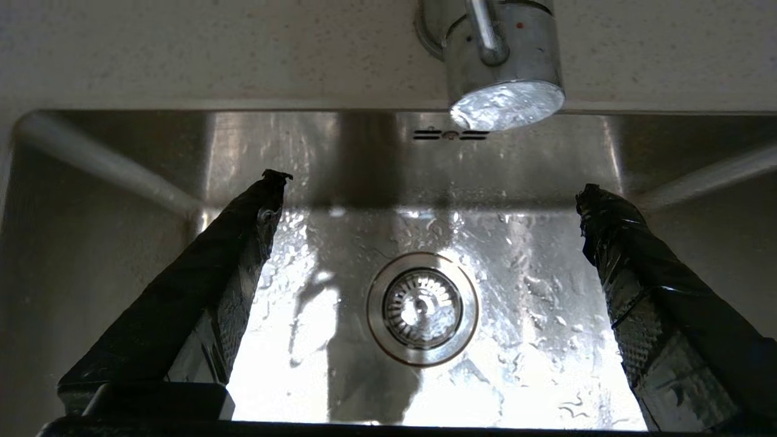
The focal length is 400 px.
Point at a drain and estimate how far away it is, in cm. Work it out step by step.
Position in the image: (422, 301)
Opposite edges: (422, 252), (422, 365)
Size in pixels = 365 - 252 = 113 px
True size ≈ 11.3 cm
Depth = focal length × true size / size in pixels = 400 × 11.3 / 113 = 40.0 cm
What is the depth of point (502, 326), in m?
0.407
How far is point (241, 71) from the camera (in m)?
0.227
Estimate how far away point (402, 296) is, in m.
0.412
